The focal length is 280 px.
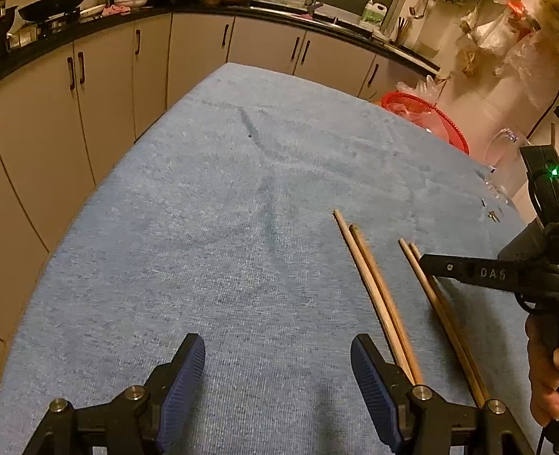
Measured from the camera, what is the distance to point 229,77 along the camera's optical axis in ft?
1.365

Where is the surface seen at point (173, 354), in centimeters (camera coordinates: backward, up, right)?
(-13.2, -6.8, -5.9)

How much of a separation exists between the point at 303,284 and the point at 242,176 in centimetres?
11.6

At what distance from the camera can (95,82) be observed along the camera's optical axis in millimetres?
781

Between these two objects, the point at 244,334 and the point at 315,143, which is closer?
the point at 244,334

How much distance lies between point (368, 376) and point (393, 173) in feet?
0.984

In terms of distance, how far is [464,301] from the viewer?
0.221 metres

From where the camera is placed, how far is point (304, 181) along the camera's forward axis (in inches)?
10.39

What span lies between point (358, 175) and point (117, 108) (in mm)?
1195

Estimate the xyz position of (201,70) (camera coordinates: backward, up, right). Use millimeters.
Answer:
(-1343, 908, -430)

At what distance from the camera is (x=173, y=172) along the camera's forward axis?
22.8cm

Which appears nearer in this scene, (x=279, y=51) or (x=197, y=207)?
(x=197, y=207)

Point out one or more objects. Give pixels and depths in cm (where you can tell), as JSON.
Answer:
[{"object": "red basket", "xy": [424, 116], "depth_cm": 66.0}, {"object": "clear jug", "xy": [501, 157]}, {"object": "blue cloth", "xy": [231, 229], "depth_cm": 20.2}]

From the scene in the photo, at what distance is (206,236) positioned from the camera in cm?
19.2

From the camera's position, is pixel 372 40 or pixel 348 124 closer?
pixel 348 124

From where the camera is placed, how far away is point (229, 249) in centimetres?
18.9

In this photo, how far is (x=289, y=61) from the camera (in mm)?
1265

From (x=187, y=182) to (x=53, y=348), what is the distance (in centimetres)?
16.5
